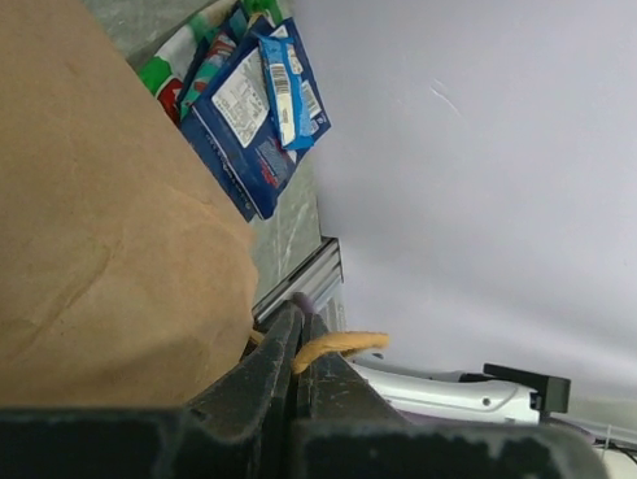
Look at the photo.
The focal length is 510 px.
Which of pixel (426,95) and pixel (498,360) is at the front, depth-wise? Pixel (426,95)
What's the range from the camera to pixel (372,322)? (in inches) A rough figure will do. 39 inches
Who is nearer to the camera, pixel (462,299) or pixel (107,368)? Pixel (107,368)
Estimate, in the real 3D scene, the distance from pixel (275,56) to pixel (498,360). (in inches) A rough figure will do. 27 inches
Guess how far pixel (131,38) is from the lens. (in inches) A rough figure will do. 19 inches
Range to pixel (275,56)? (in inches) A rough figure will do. 21 inches
